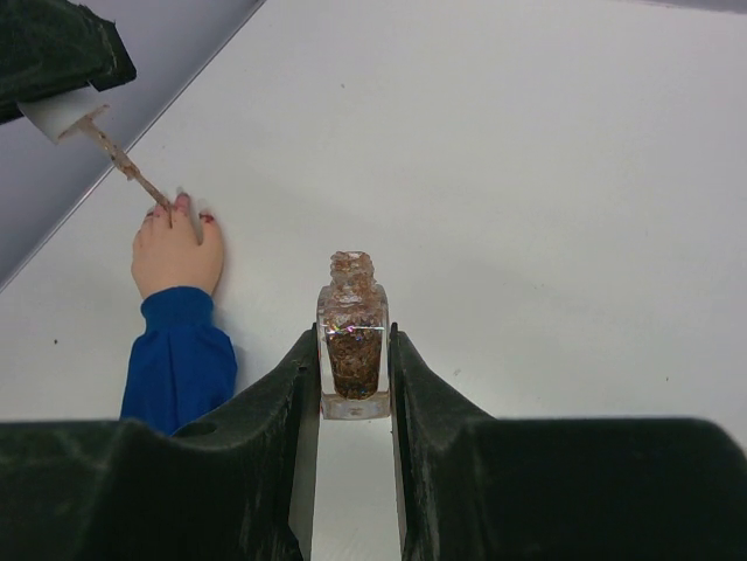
Suppose the right side of the image were blacked out. Would the white cap at <55, 116> be hidden? -> no
With y measured downward from the top of the image, whose center has the higher y number, the white cap at <55, 116> or the small bottle at <351, 309>? -> the small bottle
In standard image coordinates, is the x value of the white cap at <55, 116> greater than half the image width? -> no
Turn the image upside down: which of the small bottle at <351, 309> or the white cap at <55, 116> would now appear lower? -> the white cap
